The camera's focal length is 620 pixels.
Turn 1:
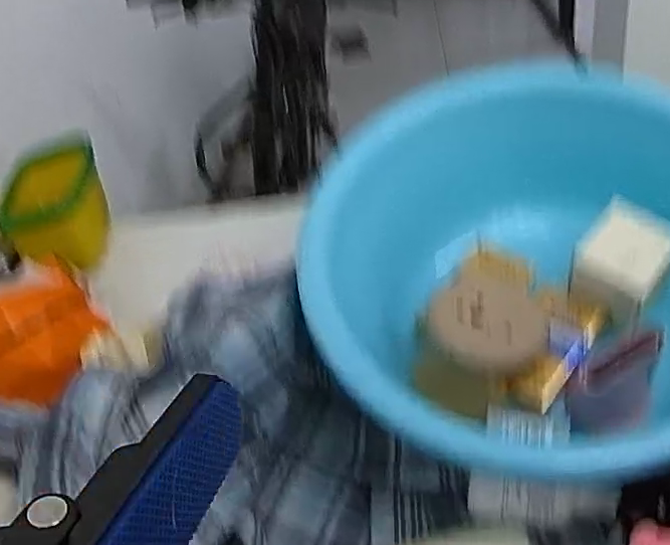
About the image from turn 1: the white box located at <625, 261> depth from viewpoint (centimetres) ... 38.8
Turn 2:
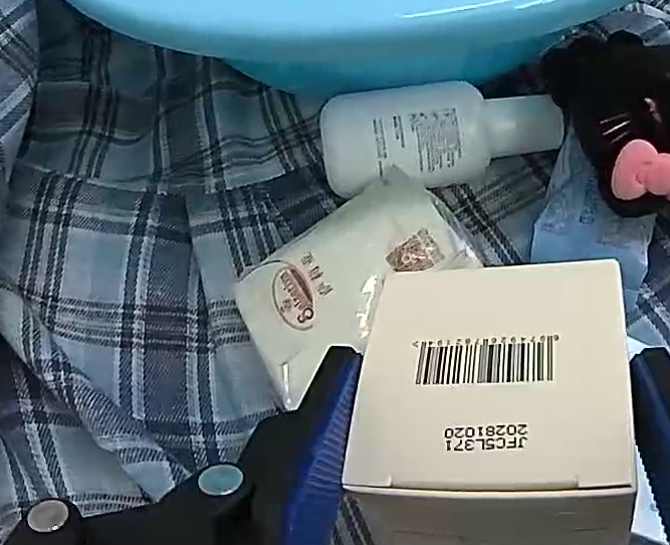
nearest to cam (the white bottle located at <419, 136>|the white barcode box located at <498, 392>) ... white barcode box
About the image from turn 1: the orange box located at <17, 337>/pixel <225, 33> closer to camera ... orange box located at <17, 337>
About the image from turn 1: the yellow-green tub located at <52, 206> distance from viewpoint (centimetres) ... 54.5
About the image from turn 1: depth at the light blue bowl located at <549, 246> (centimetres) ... 47.5
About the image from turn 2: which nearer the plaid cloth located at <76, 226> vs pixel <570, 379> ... pixel <570, 379>
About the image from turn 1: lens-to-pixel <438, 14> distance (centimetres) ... 289.5
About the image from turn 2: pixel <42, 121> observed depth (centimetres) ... 26.7
